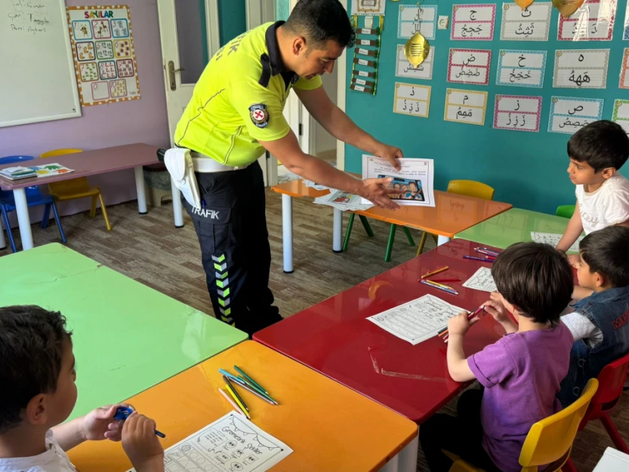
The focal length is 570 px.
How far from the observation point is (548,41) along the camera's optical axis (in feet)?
12.5

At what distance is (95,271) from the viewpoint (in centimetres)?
218

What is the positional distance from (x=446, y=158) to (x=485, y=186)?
1.21 meters

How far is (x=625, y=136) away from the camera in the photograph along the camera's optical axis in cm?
226

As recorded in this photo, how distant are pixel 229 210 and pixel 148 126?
11.5ft

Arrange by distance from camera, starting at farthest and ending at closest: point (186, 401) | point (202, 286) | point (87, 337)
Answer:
point (202, 286), point (87, 337), point (186, 401)

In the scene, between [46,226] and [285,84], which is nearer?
[285,84]

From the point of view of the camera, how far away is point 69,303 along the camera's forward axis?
1.93 metres

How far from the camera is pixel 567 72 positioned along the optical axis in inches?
149

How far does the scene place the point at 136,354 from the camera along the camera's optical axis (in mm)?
1623

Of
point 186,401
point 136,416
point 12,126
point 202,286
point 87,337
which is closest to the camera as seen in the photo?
point 136,416

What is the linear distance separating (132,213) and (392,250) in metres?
2.43

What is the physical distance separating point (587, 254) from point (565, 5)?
2.51 metres

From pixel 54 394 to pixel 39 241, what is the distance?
4037mm

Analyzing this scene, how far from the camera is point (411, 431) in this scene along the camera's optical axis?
1303 millimetres

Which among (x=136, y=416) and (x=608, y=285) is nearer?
(x=136, y=416)

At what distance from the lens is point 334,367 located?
1.56 meters

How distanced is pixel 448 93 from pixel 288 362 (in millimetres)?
3385

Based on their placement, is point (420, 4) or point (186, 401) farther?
point (420, 4)

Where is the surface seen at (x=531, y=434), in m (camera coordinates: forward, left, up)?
(1.34, -0.51, -0.47)

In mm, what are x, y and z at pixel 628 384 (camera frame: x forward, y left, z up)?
(2565, -1423, -671)

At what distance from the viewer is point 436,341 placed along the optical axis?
170cm

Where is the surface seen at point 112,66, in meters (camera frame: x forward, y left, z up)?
(5.08, 1.78, 1.49)
